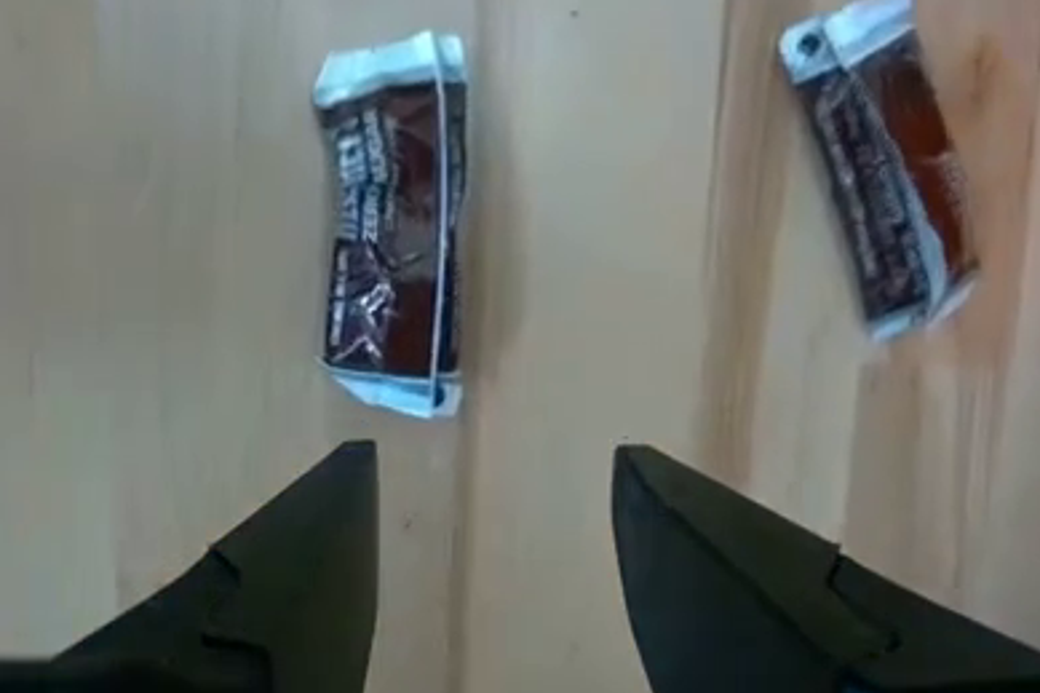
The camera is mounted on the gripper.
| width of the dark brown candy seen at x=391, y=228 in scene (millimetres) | 26 |
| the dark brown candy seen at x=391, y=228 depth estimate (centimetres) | 17 |
